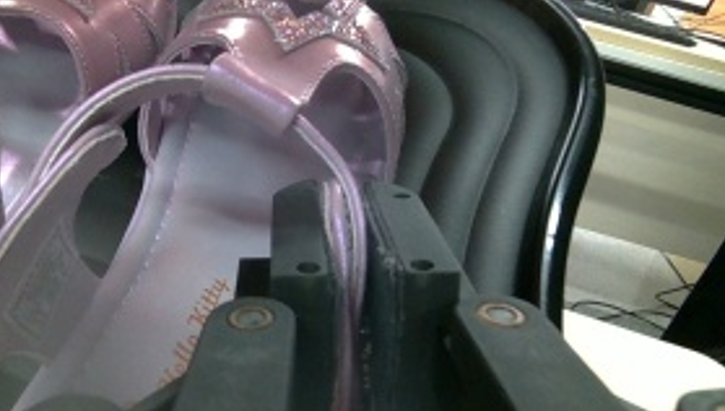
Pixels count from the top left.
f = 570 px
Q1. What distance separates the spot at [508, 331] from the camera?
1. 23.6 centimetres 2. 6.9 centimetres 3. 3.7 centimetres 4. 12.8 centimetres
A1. 2

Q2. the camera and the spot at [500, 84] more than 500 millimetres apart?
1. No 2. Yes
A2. 1

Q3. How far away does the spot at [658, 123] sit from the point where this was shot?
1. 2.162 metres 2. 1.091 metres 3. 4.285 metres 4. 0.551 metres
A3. 2

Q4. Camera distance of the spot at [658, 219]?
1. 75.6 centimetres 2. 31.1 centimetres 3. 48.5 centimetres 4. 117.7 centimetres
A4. 4

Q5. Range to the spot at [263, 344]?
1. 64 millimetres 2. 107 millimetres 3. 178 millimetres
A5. 1

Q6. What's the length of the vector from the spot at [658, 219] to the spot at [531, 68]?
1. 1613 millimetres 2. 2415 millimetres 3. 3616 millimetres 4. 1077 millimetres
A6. 4

